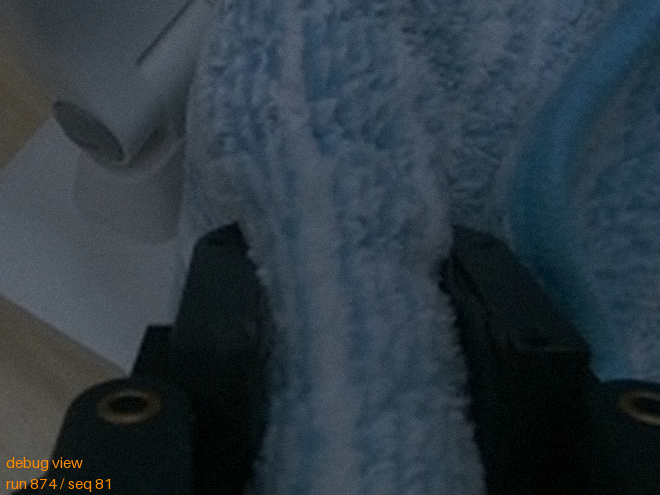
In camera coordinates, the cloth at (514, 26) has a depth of 9.7 cm.
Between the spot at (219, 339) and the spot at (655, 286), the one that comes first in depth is the spot at (219, 339).
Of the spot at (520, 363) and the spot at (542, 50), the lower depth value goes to the spot at (520, 363).
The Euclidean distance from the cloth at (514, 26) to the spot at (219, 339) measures 5.6 cm.
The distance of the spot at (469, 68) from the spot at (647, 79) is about 2.4 cm.
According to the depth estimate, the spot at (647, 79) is 10.1 cm from the camera.
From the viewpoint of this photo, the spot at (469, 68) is 9.6 cm away.
